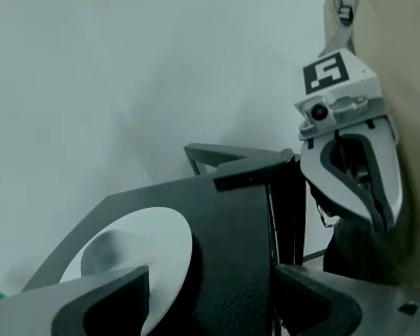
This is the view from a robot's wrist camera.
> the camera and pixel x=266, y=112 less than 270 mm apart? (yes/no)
no
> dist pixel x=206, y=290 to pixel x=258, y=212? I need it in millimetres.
Straight line: 72 mm.
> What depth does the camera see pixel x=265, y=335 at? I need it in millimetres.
About 52 mm from the camera.
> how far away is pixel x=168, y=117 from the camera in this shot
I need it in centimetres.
Roughly 50.4 cm from the viewpoint.
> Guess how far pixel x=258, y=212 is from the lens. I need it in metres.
Pixel x=258, y=212 sits about 0.122 m away.
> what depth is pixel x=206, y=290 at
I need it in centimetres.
Depth: 8.8 cm.
